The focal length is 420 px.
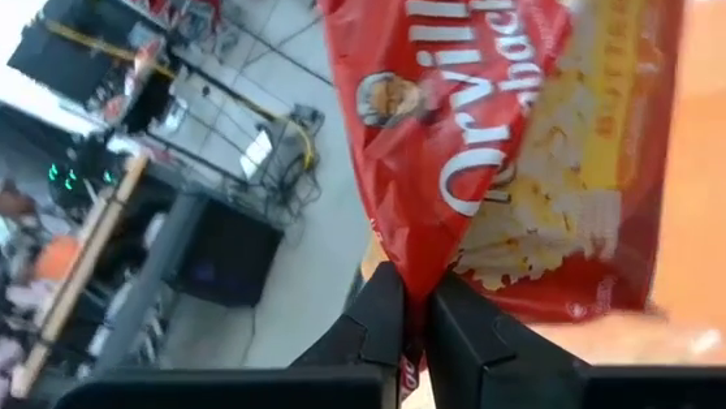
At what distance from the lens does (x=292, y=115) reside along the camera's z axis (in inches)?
119.34

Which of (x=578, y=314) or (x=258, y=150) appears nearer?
(x=578, y=314)

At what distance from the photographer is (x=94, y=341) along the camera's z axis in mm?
2341

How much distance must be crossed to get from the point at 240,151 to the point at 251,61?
6.312ft

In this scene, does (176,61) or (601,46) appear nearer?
(601,46)

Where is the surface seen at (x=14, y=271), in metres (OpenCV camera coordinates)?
(-1.902, 0.367, 2.351)

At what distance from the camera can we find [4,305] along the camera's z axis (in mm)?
2336

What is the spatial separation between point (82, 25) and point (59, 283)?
1.414m

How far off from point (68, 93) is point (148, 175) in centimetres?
68.8

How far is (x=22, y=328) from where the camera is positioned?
91.59 inches

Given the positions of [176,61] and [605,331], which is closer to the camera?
[605,331]

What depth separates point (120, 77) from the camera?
8.244 feet

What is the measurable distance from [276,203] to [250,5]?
298.8cm

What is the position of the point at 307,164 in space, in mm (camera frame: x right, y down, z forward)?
(-346, -250, 2688)

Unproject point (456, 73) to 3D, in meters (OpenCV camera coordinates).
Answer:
(0.020, -0.028, 0.091)

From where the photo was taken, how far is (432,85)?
0.298 ft

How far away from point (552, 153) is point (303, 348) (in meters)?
1.977

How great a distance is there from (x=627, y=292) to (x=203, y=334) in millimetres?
2953

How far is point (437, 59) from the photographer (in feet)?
0.301

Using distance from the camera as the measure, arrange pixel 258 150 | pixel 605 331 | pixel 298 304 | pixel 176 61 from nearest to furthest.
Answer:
pixel 605 331
pixel 298 304
pixel 176 61
pixel 258 150

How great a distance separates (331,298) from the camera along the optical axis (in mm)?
1942

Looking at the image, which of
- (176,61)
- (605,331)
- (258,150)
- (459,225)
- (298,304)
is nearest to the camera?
(459,225)

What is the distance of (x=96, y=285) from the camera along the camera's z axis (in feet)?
7.605
